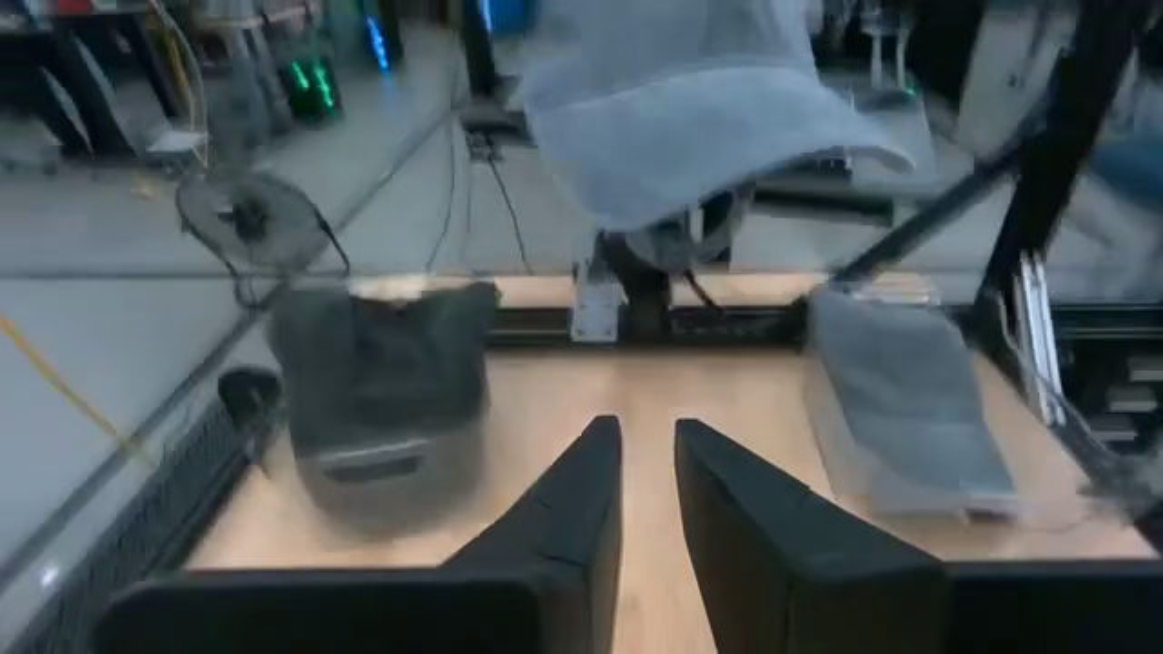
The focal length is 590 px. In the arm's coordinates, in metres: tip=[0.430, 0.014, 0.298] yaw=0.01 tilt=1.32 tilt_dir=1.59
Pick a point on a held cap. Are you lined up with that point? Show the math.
Held cap: at (691, 91)
Where the gripper would land if it went straight down: below the image
Error right in the image ≈ 0.049 m
Error up in the image ≈ 0.261 m
Image right, in the arm's axes = (cos(yaw), sin(yaw)) = (cos(0.01), sin(0.01)) = (1.000, 0.010)
Image up, in the arm's axes = (-sin(yaw), cos(yaw)) = (-0.010, 1.000)
Move = error right * image right + error up * image up = 0.049 * (1.000, 0.010) + 0.261 * (-0.010, 1.000) = (0.046, 0.261) m
Target = tip + move = (0.430, 0.014) + (0.046, 0.261) = (0.476, 0.275) m
Distance to move = sqrt(0.046^2 + 0.261^2) = 0.265 m
Lined up (within 0.02 m)? 0.265 >= 0.02, so no
